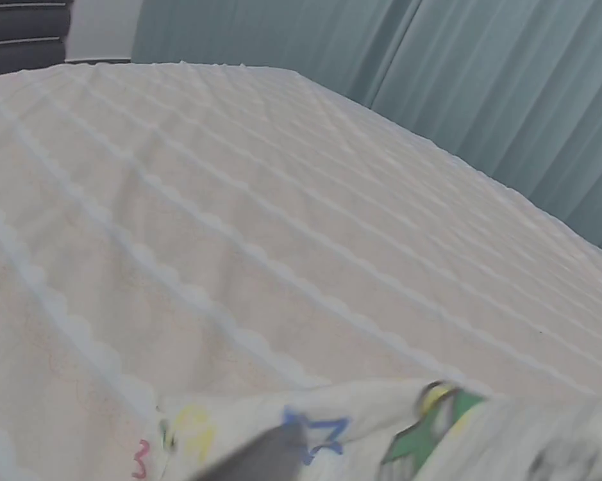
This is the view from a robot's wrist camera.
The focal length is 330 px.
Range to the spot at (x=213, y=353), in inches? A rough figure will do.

8 inches

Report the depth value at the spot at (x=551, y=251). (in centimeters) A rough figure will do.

59 centimeters

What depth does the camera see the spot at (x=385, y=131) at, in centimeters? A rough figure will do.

90 centimeters

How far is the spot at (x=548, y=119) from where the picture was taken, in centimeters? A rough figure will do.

103 centimeters

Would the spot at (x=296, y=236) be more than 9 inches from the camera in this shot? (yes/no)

yes

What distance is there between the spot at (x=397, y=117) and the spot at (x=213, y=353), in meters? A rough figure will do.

1.36 meters

